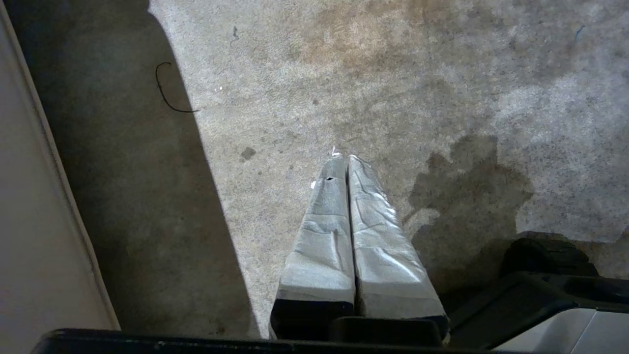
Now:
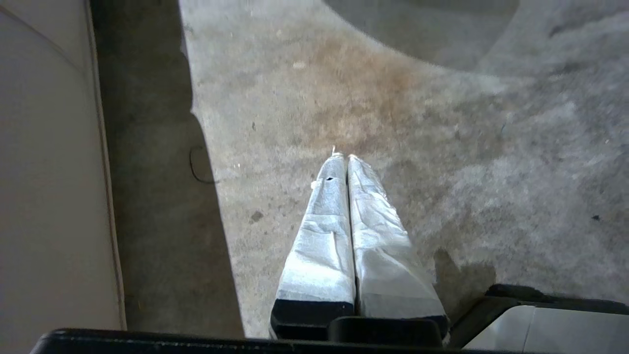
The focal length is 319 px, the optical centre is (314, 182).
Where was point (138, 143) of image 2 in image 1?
[87, 59]
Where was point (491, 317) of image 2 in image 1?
[535, 317]
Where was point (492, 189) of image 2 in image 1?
[545, 118]
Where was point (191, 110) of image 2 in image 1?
[149, 9]
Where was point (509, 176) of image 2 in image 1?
[572, 101]
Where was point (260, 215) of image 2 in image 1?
[252, 152]
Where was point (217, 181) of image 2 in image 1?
[196, 109]
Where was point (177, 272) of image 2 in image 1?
[163, 217]
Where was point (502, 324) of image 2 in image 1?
[550, 328]
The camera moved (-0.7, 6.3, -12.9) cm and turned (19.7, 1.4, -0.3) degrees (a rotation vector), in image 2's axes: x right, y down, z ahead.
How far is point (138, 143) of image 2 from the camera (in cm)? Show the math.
Same point in image 1: (87, 59)
Lens distortion: small
With the camera's turn undone = (87, 59) rotated by (-19.7, -1.4, 0.3) degrees = (91, 172)
Shift in x = 91 - 138 = -47 px
Pixels from centre = 91 - 314 = -223 px
Depth = (focal length * move right - pixels from centre * move ahead) / shift = (319 * (-0.7) - (-223) * (-12.9)) / (-47) = (-223.3 - 2876.7) / (-47) = -3100 / (-47) = 66.0 cm
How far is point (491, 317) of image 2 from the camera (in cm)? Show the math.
Same point in image 1: (535, 317)
Lens distortion: small
With the camera's turn undone = (535, 317) rotated by (-19.7, -1.4, 0.3) degrees = (575, 473)
Shift in y = 473 - 317 = 156 px
Pixels from centre = 473 - 182 = 291 px
Depth = (focal length * move down - pixels from centre * move ahead) / shift = (319 * 6.3 - 291 * (-12.9)) / 156 = (2009.7 - (-3753.9)) / 156 = 5763.6 / 156 = 36.9 cm
